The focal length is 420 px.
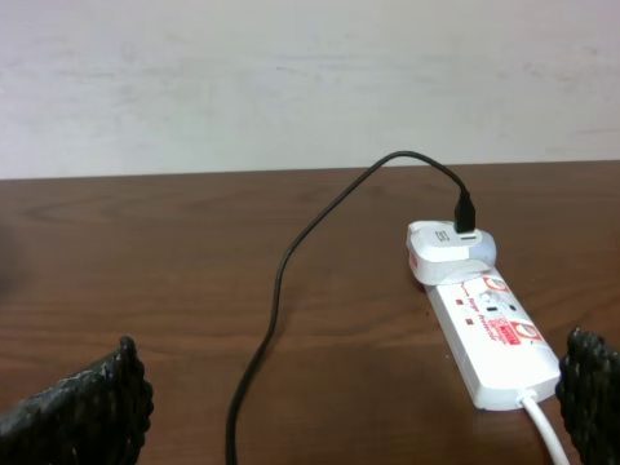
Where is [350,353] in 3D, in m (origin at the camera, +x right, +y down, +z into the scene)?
(0.032, 0.093, 0.322)

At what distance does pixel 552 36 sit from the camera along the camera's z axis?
1.739 ft

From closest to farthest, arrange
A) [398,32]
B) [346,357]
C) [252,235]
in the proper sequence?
[346,357] < [252,235] < [398,32]

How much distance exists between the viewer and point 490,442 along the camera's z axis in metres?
0.251

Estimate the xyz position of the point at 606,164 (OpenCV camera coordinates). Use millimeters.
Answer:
(464, -106, 614)

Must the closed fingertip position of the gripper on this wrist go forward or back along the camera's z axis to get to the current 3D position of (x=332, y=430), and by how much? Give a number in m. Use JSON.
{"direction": "forward", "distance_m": 0.172}

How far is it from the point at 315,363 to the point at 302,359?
1.0 cm

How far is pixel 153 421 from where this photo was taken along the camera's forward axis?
28.2 centimetres

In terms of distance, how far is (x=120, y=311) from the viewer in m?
0.377

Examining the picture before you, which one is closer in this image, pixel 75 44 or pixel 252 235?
pixel 252 235

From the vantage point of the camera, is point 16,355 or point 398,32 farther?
point 398,32

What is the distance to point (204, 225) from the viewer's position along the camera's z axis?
0.499m

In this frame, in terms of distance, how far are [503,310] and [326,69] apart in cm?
38.7

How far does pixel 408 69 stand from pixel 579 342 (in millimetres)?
530

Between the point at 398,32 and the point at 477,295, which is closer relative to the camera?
the point at 477,295

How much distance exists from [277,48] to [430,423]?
466 mm

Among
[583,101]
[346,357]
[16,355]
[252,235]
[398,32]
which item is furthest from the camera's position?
[583,101]

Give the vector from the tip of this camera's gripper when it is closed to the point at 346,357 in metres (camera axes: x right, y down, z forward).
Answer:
(0.021, 0.061, 0.224)

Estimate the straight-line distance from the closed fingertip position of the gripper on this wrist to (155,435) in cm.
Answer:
22.7

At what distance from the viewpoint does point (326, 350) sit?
1.065 ft

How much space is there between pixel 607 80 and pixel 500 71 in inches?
6.45

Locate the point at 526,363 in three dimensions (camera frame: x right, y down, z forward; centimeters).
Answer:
(14.7, 8.9, 27.2)

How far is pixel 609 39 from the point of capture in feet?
1.745

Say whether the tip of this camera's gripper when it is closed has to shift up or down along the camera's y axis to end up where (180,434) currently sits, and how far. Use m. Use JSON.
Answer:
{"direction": "down", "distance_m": 0.094}

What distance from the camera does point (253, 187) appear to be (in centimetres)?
58.0

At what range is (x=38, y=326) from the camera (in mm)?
366

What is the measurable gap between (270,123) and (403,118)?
18.8 centimetres
